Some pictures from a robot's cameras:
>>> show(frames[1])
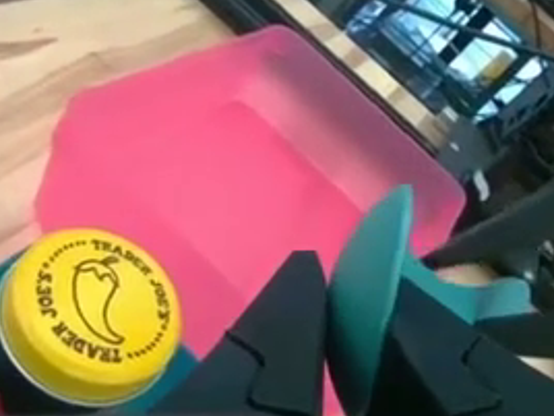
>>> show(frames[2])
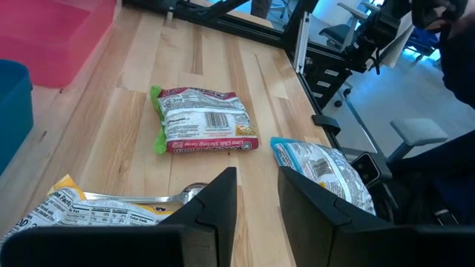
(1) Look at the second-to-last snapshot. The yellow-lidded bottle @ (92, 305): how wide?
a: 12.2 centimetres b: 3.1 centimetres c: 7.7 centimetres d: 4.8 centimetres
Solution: d
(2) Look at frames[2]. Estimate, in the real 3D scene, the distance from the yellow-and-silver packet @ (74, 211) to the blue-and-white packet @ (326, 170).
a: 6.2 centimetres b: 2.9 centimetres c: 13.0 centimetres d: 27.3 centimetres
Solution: d
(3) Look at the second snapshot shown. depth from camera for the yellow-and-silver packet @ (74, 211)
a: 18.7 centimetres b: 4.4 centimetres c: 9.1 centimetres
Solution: a
